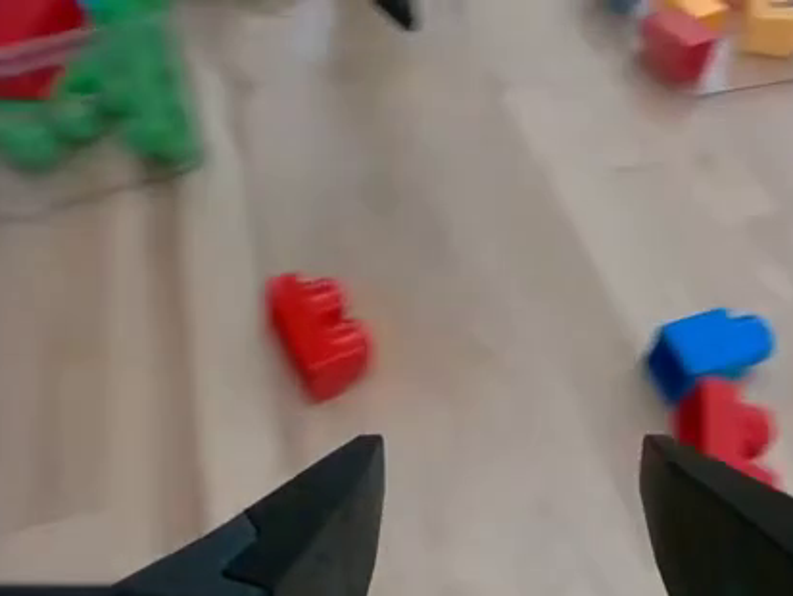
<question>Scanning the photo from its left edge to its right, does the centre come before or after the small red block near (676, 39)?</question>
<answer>before</answer>
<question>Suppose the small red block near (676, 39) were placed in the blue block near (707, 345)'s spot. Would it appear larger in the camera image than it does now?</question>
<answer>yes</answer>
